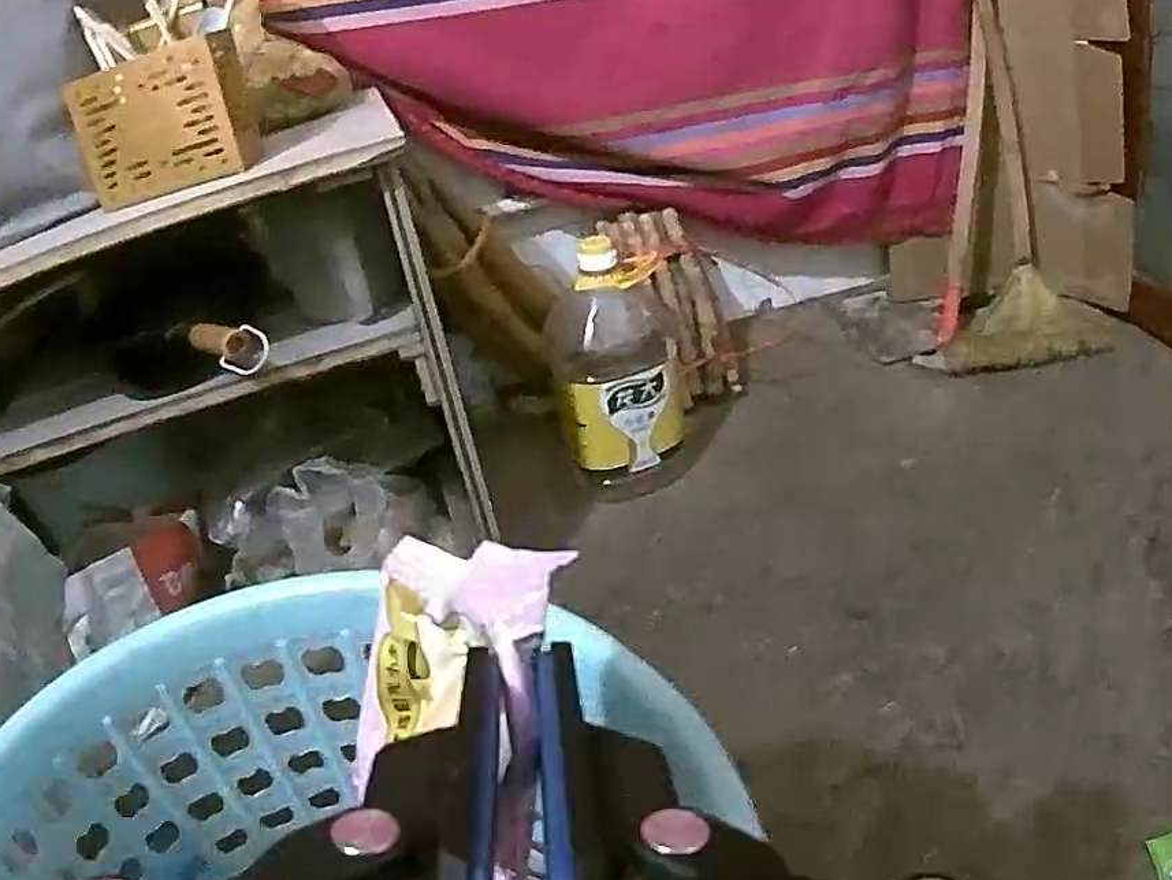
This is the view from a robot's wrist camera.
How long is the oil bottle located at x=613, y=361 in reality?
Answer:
0.307 m
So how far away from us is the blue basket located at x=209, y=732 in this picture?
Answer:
0.284 m
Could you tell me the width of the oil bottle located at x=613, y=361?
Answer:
0.153 m
